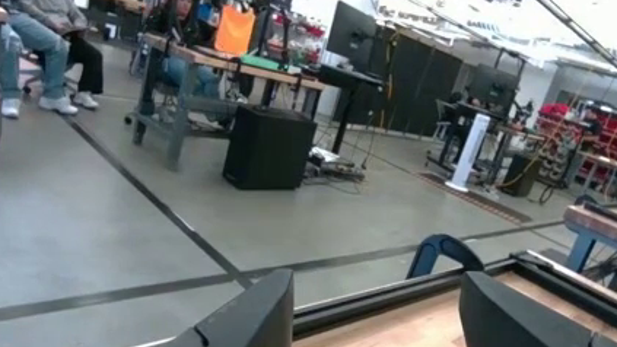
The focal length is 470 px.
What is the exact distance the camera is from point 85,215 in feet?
7.757

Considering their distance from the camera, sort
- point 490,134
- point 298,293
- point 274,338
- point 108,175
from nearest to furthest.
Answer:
point 274,338
point 298,293
point 108,175
point 490,134

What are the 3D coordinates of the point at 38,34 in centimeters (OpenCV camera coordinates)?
(-179.8, -92.4, 337.0)

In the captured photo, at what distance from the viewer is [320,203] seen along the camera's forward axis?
342.5 centimetres

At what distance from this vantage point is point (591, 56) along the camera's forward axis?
16.065 feet

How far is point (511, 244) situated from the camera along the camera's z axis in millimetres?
3496

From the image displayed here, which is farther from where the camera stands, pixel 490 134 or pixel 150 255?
pixel 490 134

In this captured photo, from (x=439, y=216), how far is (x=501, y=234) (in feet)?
1.689

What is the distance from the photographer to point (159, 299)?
1849mm

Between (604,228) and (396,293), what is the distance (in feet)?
3.993

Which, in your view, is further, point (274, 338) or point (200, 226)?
point (200, 226)

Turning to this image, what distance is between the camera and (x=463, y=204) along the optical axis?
4.380 metres

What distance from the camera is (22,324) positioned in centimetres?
153.4

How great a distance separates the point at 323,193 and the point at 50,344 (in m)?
2.400

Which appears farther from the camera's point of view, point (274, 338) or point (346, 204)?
point (346, 204)

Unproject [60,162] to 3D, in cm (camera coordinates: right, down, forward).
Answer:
(-147.6, -5.9, 294.3)

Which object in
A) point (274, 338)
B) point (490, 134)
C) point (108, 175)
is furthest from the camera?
point (490, 134)

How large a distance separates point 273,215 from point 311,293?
0.894 m

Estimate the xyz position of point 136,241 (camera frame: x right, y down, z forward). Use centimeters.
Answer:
(-80.1, 32.1, 225.4)

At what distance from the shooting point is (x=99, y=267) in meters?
1.960

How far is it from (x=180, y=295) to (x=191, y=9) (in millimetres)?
2042

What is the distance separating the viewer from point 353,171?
4.115 m

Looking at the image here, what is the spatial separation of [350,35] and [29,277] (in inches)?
127.40
